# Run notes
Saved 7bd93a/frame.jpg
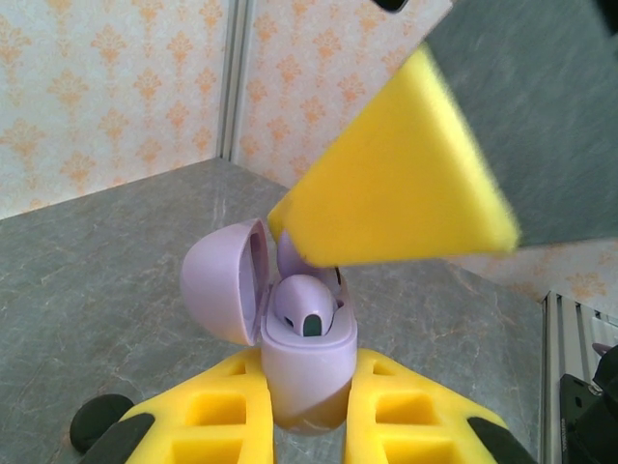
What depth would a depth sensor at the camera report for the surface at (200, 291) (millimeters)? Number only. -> 79
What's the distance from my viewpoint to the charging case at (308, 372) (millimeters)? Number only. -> 70
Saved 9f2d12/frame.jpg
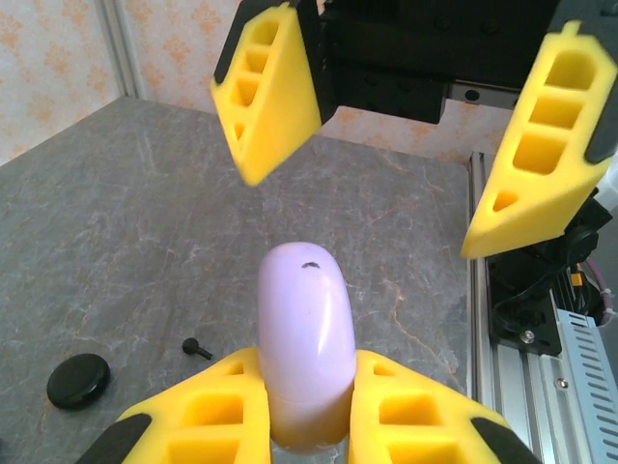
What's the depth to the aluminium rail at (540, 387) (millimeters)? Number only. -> 367
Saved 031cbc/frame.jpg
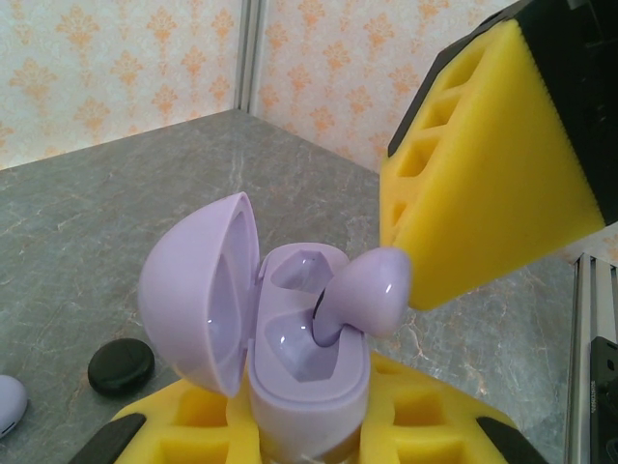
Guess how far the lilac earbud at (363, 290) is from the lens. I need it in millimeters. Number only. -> 61
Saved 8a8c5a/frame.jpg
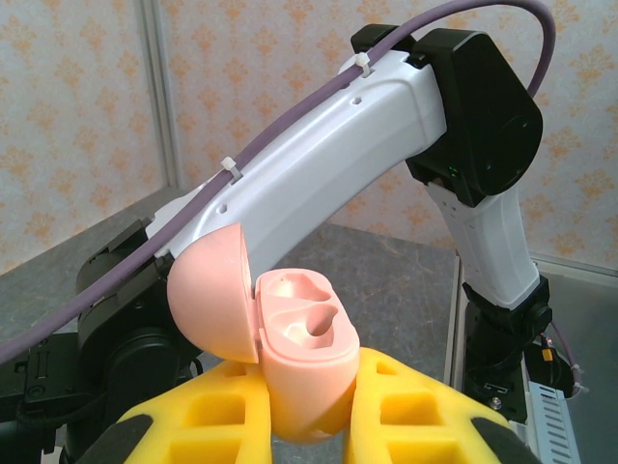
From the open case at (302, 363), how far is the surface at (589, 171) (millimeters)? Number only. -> 771
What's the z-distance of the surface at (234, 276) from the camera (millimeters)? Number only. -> 68
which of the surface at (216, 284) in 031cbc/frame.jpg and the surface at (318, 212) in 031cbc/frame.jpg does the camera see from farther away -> surface at (318, 212) in 031cbc/frame.jpg
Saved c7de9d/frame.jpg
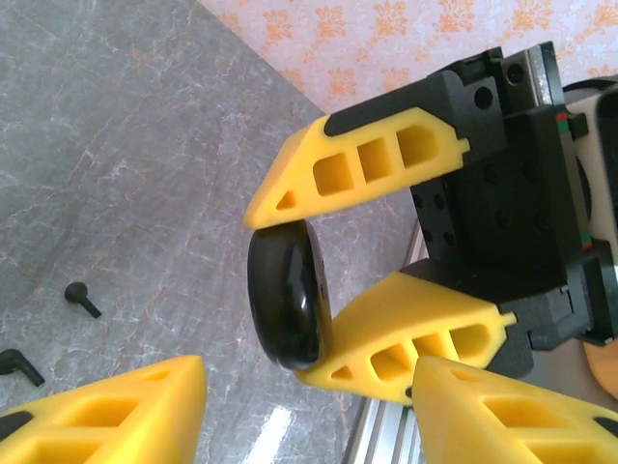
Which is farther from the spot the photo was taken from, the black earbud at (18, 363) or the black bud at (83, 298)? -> black bud
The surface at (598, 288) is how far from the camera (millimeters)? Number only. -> 119
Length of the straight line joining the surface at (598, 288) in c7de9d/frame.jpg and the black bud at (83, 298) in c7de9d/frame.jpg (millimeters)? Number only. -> 310
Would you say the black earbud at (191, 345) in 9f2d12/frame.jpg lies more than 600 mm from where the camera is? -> no
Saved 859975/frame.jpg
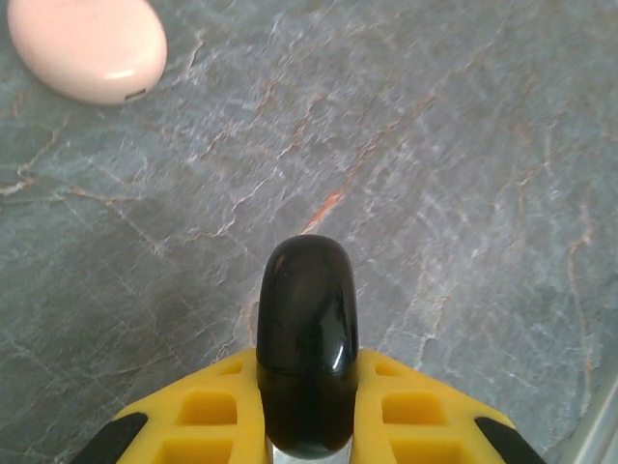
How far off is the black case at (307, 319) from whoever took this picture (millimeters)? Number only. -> 70
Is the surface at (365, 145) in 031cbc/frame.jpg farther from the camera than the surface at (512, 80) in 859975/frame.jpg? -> yes
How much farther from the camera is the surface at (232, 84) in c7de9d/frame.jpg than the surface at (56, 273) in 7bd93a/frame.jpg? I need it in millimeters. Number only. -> 82
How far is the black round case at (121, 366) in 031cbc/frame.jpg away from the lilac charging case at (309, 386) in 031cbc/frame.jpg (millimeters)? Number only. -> 295
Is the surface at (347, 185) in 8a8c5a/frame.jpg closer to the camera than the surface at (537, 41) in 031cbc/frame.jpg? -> no
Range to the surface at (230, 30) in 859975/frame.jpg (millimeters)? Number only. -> 180
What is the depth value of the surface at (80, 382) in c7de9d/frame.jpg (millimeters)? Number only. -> 264
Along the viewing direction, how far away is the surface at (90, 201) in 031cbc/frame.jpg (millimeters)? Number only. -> 484
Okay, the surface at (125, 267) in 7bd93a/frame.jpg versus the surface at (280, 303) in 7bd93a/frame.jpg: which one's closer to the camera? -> surface at (280, 303) in 7bd93a/frame.jpg
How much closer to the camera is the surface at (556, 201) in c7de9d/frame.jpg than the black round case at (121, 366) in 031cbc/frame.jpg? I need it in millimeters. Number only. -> 192
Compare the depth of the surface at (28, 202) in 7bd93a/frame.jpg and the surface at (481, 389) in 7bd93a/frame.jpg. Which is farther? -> surface at (28, 202) in 7bd93a/frame.jpg
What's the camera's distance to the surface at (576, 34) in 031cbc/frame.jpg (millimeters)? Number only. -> 84
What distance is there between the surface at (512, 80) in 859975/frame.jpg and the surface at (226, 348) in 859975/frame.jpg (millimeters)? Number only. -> 295
